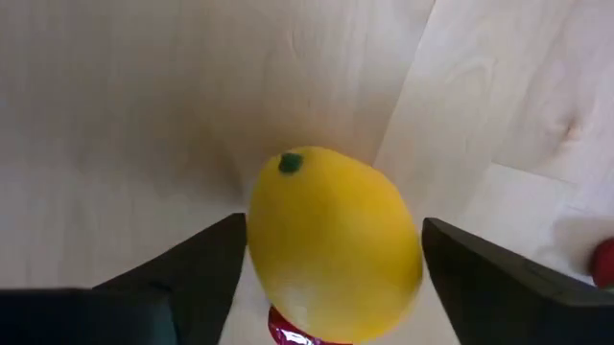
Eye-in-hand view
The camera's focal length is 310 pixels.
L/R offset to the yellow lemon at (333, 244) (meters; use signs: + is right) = -0.004
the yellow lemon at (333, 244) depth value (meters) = 0.080
